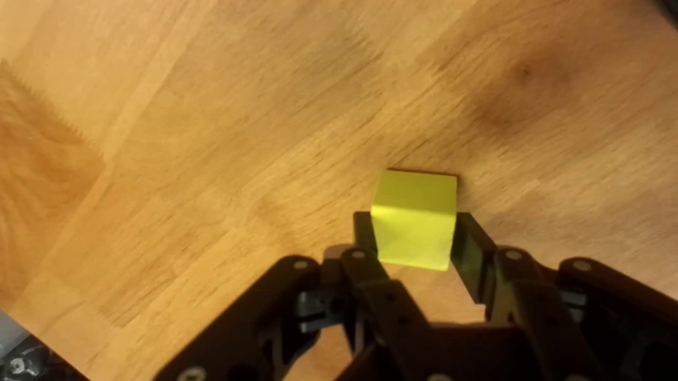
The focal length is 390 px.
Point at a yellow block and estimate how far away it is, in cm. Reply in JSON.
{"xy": [413, 212], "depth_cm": 15.8}
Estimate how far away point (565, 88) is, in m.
0.152
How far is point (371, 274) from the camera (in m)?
0.115
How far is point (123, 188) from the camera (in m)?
0.238
